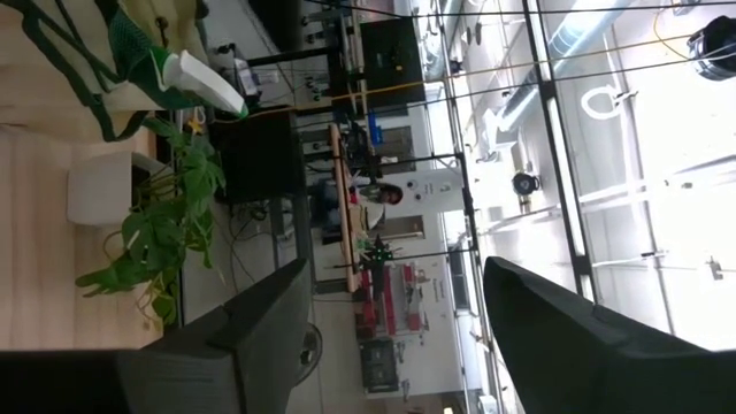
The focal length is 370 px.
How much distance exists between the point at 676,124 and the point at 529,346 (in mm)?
2675

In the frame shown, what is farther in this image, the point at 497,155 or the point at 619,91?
the point at 497,155

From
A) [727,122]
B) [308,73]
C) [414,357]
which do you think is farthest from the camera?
[414,357]

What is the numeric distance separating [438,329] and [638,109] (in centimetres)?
248.0

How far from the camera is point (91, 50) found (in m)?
0.215

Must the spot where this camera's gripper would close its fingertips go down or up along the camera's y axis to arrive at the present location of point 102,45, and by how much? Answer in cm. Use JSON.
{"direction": "up", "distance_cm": 11.5}

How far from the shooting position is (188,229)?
13.07 inches

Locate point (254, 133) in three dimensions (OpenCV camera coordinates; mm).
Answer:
(-734, -503, 2500)

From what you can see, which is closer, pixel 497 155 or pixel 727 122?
pixel 727 122

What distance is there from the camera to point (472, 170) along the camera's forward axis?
3797 millimetres

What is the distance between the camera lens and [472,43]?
12.554 feet

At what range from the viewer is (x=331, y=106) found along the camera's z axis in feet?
8.866

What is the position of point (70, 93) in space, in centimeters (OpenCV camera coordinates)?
(-19.0, -7.5, 23.9)

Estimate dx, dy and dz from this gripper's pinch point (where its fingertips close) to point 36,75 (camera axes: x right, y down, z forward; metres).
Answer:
(-0.216, -0.102, 0.123)

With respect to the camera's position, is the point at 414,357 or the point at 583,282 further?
the point at 414,357

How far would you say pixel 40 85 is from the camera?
237 millimetres

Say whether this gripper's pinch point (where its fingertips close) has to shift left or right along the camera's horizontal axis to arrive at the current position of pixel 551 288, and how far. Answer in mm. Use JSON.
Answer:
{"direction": "right", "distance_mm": 32}

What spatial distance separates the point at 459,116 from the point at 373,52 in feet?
4.847

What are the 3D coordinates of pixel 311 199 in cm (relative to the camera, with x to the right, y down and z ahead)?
(-38.0, -6.8, 267.6)

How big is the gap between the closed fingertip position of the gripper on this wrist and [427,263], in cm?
372.7

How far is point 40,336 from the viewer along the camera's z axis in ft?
0.964

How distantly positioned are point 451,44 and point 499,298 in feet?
13.869

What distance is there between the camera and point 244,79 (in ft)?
9.504

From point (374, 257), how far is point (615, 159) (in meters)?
1.818

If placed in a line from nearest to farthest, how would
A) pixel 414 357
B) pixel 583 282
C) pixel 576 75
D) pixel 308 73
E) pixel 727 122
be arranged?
1. pixel 727 122
2. pixel 583 282
3. pixel 576 75
4. pixel 308 73
5. pixel 414 357

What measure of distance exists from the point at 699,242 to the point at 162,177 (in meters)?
2.607

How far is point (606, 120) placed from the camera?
8.351 feet
